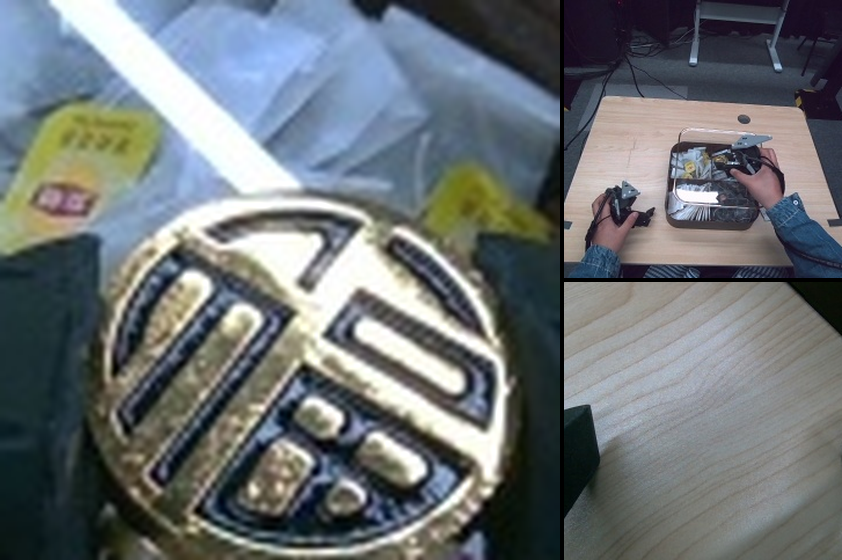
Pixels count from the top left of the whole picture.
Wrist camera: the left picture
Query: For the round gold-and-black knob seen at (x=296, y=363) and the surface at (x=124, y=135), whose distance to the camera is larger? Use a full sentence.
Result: Comparing the round gold-and-black knob seen at (x=296, y=363) with the surface at (x=124, y=135), the object at greater depth is the surface at (x=124, y=135).
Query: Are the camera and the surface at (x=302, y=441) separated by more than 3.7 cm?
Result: Yes.
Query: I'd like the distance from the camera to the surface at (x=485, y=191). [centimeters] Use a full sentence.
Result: In camera coordinates, the surface at (x=485, y=191) has a depth of 22.3 cm.
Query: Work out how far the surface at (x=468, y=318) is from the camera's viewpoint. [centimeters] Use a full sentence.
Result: From the viewpoint of this photo, the surface at (x=468, y=318) is 9.0 cm away.
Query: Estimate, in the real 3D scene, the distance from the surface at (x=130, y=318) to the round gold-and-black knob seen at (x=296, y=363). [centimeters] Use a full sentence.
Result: The distance of the surface at (x=130, y=318) from the round gold-and-black knob seen at (x=296, y=363) is about 1.3 cm.
